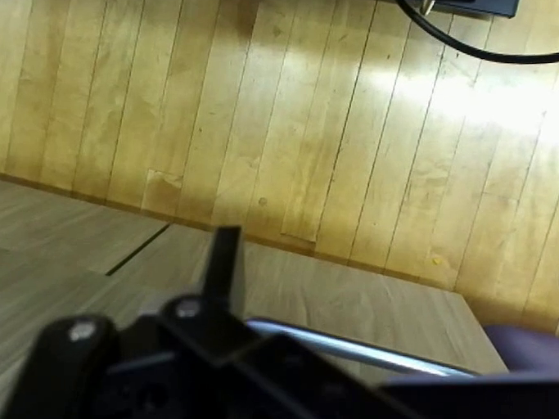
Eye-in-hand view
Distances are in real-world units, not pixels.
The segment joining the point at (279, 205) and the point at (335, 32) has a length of 28 centimeters.
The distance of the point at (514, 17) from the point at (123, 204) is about 67 centimeters.
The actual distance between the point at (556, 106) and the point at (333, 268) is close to 41 centimeters.
